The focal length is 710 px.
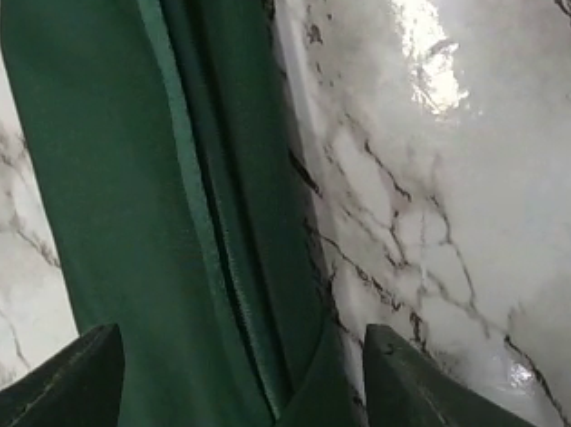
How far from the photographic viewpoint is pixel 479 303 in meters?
0.156

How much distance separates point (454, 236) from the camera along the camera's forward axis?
157mm

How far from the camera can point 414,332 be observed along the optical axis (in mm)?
166

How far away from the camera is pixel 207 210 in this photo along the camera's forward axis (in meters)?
0.164

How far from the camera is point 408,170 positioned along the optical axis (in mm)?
160

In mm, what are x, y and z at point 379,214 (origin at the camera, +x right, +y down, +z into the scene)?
(22, 0, 166)

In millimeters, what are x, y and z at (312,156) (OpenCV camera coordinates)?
(6, -14, 173)

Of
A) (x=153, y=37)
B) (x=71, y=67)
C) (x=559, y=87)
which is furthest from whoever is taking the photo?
(x=71, y=67)

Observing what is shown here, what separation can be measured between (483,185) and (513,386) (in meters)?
0.045

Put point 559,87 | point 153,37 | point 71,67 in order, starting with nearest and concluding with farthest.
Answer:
point 559,87 → point 153,37 → point 71,67

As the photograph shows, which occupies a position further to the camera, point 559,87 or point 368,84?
point 368,84

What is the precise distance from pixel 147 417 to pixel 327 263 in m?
0.072

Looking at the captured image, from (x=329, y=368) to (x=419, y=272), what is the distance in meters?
0.032

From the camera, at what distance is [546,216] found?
145mm

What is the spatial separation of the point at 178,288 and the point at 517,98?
93 mm

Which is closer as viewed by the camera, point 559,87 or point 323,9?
point 559,87

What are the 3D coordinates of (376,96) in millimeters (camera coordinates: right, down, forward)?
(20, -26, 161)

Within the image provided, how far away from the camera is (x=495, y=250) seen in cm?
15.2

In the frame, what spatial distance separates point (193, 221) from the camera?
6.77 inches

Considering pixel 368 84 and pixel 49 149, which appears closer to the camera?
pixel 368 84

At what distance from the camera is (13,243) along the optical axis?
0.249 m

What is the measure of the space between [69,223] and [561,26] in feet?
0.445

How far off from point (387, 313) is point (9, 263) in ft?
0.490
